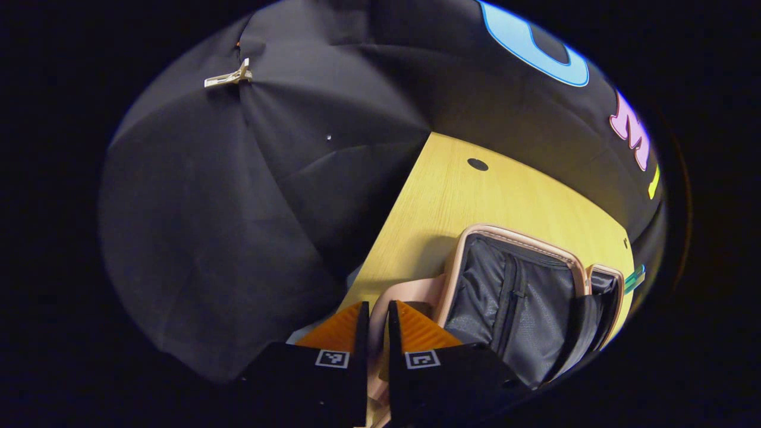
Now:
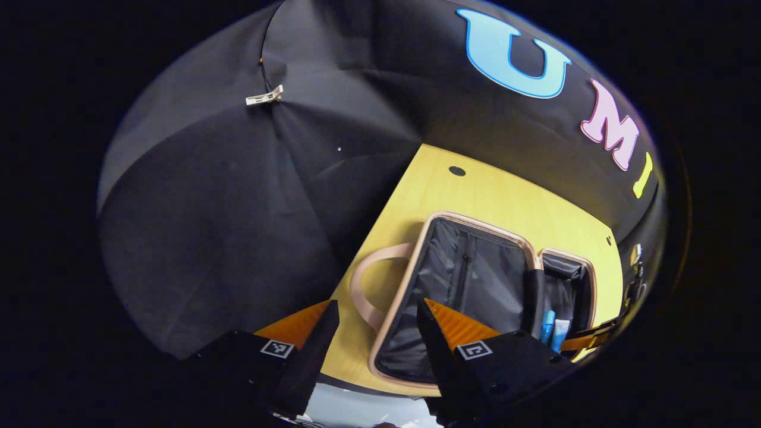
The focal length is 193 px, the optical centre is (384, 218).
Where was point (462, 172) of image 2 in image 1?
[484, 166]
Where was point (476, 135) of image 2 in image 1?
[498, 122]
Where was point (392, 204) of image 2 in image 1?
[403, 206]
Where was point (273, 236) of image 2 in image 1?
[249, 249]
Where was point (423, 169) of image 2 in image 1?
[437, 162]
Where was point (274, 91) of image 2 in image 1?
[241, 67]
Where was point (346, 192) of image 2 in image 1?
[339, 191]
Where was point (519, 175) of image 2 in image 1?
[544, 171]
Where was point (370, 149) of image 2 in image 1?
[369, 138]
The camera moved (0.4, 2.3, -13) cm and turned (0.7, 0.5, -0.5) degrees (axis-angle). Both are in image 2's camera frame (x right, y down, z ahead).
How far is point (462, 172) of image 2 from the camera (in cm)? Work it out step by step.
In image 1: (484, 166)
Lens distortion: too large to triangulate
Estimated depth ~ 57.7 cm
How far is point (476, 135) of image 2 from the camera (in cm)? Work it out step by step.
In image 1: (498, 122)
Lens distortion: too large to triangulate
Estimated depth ~ 52.1 cm
